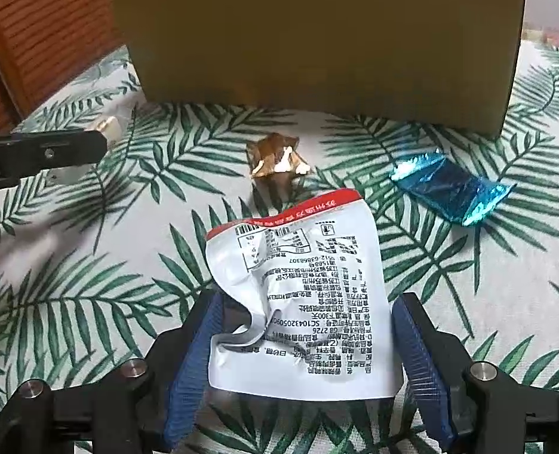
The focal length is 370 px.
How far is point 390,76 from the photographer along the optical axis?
21.6 centimetres

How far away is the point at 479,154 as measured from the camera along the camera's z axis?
0.662 feet

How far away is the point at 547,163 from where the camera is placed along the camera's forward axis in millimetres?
188

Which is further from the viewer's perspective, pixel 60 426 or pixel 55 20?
pixel 55 20

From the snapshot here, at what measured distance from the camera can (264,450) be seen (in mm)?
119

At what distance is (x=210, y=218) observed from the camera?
206 mm

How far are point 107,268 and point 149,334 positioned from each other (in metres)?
0.055

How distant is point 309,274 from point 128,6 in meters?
0.268

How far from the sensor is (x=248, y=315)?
0.116 m

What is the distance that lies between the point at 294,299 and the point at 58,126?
35.8cm

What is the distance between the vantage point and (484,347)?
12.9 centimetres

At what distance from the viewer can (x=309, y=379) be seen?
10.2cm

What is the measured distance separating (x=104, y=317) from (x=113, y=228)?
64mm

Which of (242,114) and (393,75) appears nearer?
(393,75)

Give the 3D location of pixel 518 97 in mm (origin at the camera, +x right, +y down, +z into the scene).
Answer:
(196, -105, 243)

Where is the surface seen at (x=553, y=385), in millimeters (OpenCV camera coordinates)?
(109, 68, 109)

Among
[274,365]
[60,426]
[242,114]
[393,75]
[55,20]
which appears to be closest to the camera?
[60,426]

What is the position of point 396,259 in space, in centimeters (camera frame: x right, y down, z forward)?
(5.5, 1.6, 16.7)

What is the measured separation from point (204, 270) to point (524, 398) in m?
0.152

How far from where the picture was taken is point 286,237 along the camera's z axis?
12.5 centimetres

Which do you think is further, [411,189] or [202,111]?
[202,111]

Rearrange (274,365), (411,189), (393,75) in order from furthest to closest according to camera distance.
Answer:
1. (393,75)
2. (411,189)
3. (274,365)

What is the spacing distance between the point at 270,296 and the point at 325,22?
176mm
